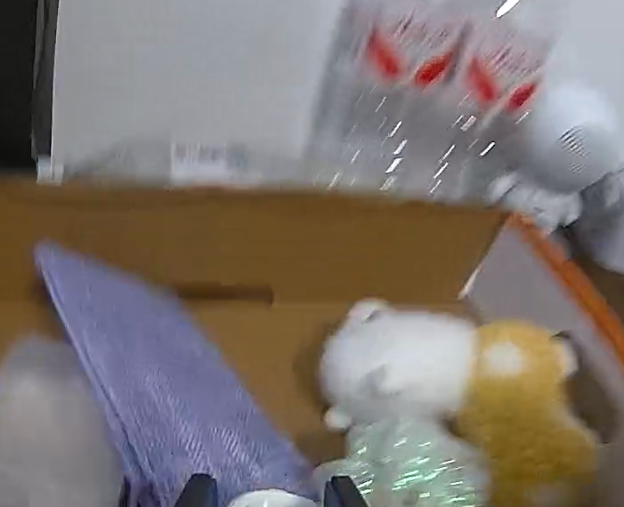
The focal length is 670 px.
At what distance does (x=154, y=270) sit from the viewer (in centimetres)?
32.9

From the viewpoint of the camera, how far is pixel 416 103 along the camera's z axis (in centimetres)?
40.3

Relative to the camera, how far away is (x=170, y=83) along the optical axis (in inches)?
16.48

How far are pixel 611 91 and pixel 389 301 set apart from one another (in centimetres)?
27.9

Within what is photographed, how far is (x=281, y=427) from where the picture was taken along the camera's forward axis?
29.1 cm

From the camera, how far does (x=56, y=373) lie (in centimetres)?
23.1

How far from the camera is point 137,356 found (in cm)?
25.2

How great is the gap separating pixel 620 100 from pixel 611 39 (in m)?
0.059

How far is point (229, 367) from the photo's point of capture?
0.971 feet

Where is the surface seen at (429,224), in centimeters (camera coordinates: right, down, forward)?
(6.4, -1.6, 36.2)

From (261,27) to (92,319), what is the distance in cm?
24.2

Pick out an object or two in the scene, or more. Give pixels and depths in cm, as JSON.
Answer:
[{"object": "bottles", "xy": [438, 60], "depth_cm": 38.6}]

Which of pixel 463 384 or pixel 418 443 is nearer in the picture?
pixel 418 443

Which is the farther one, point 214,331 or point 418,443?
point 214,331

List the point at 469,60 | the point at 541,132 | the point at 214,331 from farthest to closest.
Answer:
the point at 541,132 → the point at 469,60 → the point at 214,331

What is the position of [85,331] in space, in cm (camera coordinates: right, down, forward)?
(-8.5, 2.8, 24.0)

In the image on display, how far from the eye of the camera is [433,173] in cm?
44.4

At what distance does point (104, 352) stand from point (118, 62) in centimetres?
23.1
